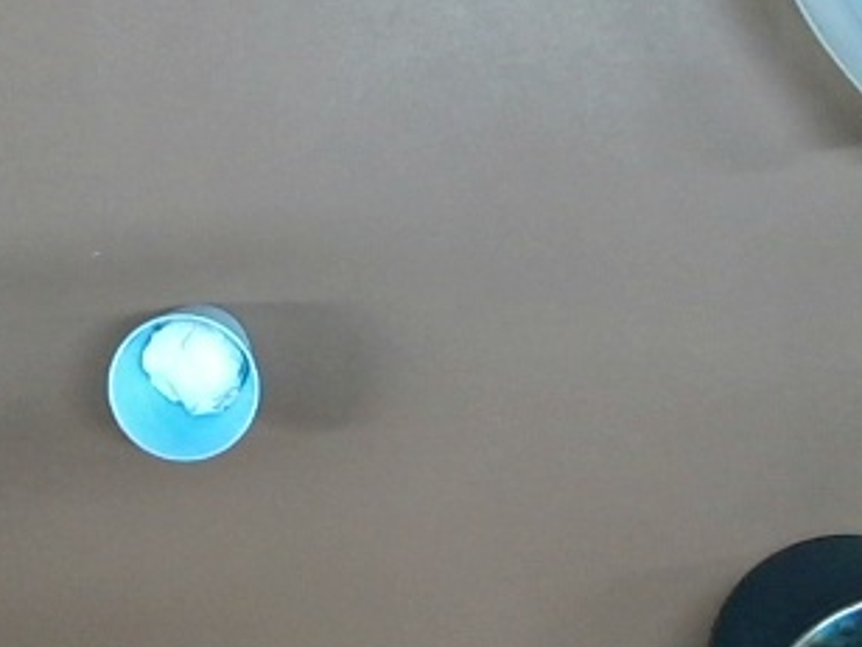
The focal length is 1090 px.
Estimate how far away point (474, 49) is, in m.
0.596
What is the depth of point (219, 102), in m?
0.603
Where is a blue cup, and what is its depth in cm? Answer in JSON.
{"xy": [186, 387], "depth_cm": 60.8}
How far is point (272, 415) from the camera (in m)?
0.637
